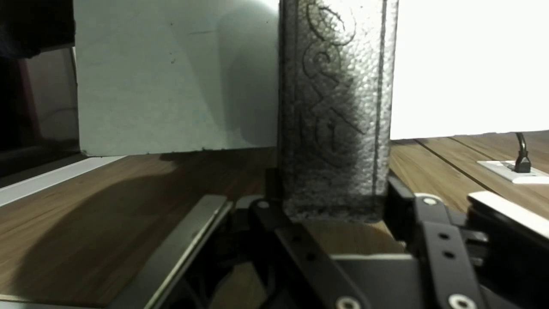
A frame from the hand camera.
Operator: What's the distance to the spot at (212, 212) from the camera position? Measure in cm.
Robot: 11.4 centimetres
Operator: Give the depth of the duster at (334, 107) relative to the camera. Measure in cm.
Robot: 13.5 centimetres
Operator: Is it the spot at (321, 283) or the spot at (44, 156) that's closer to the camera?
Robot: the spot at (321, 283)
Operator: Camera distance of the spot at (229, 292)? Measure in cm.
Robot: 31.5 centimetres
